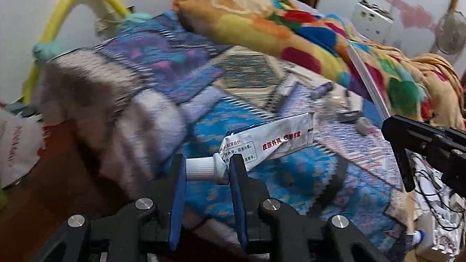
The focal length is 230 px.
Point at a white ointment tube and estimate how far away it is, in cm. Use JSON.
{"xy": [267, 142], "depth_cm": 14.0}
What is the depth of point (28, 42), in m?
0.77
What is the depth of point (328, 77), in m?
0.62
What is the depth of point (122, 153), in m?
0.37
